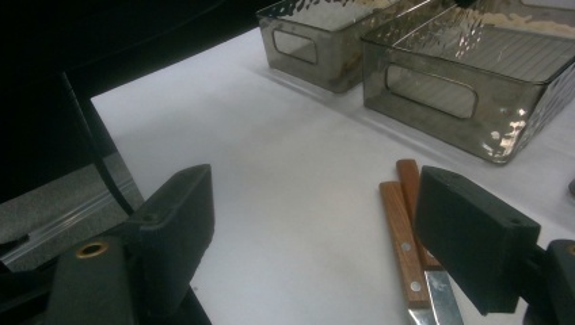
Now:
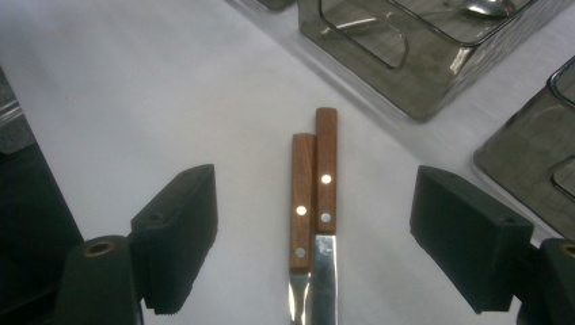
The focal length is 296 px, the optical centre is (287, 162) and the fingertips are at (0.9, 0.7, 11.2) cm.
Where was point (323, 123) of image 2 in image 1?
[405, 172]
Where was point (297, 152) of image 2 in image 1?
[387, 196]
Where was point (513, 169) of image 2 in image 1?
out of view
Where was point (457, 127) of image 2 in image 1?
[540, 168]
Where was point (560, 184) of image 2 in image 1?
out of view
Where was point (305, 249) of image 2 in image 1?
[420, 283]
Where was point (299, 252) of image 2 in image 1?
[414, 286]
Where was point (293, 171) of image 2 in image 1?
[387, 213]
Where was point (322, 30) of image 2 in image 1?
[389, 99]
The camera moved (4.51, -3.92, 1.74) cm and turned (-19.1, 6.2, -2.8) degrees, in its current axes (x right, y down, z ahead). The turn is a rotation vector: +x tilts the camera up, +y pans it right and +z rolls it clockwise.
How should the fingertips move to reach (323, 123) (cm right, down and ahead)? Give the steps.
In image 1: (405, 172)
Lens distortion: small
Without the rotation = (405, 172) rotated by (19.1, -6.2, 2.8) degrees = (375, 77)
Disparity in x = 375 - 323 = 52 px
Pixels from centre = 375 - 287 = 88 px
Depth = (focal length * move right - pixels from centre * move ahead) / disparity = (296 * 4.51 - 88 * 1.74) / 52 = (1334.96 - 153.12) / 52 = 1181.84 / 52 = 22.7 cm
Right of the camera = (x - centre x) * depth / focal length = (323 - 287) * 22.7 / 296 = 2.8 cm
Down from the camera = (y - centre y) * depth / focal length = (123 - 162) * 22.7 / 296 = -3.0 cm
Offset = (right, down, depth) - fingertips = (2.8, -3.0, 22.7) - (0.9, 0.7, 11.2) = (1.9, -3.7, 11.5) cm
Between the fingers? no
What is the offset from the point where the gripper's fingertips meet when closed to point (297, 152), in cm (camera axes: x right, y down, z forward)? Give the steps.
In image 1: (387, 196)
Lens distortion: small
Without the rotation = (387, 196) rotated by (19.1, -6.2, 2.8) degrees = (354, 101)
Disparity in x = 354 - 297 = 57 px
Pixels from centre = 354 - 287 = 67 px
Depth = (focal length * move right - pixels from centre * move ahead) / disparity = (296 * 4.51 - 67 * 1.74) / 57 = (1334.96 - 116.58) / 57 = 1218.38 / 57 = 21.4 cm
Right of the camera = (x - centre x) * depth / focal length = (297 - 287) * 21.4 / 296 = 0.7 cm
Down from the camera = (y - centre y) * depth / focal length = (152 - 162) * 21.4 / 296 = -0.7 cm
Offset = (right, down, depth) - fingertips = (0.7, -0.7, 21.4) - (0.9, 0.7, 11.2) = (-0.2, -1.4, 10.2) cm
Between the fingers? no
